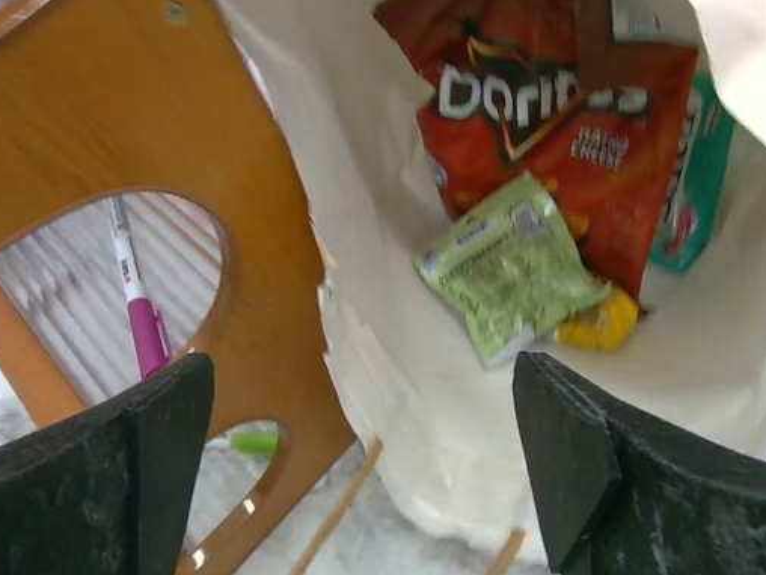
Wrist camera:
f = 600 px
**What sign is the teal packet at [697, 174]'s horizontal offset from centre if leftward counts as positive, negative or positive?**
negative

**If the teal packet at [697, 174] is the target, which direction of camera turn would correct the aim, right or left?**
right

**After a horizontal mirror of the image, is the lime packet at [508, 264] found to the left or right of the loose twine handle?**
left

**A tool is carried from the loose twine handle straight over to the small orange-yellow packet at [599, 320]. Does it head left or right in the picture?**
right

